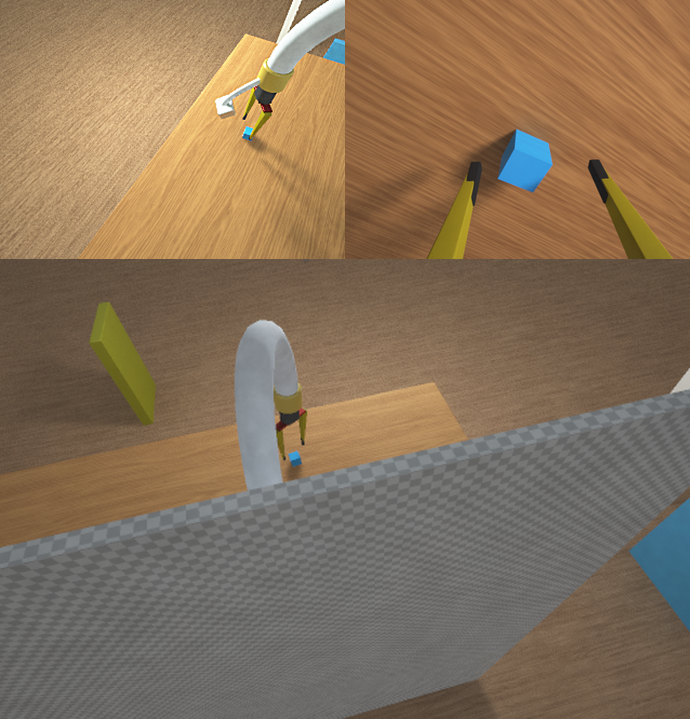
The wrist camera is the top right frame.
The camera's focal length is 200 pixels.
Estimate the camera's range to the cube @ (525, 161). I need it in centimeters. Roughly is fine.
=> 13 centimeters
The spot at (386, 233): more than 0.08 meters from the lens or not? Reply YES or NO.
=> YES
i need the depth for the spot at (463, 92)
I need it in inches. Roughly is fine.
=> 5 inches
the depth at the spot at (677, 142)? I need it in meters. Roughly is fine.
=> 0.14 meters
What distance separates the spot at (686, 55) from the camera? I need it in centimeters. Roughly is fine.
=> 12 centimeters
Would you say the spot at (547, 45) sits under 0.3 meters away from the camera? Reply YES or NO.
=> YES
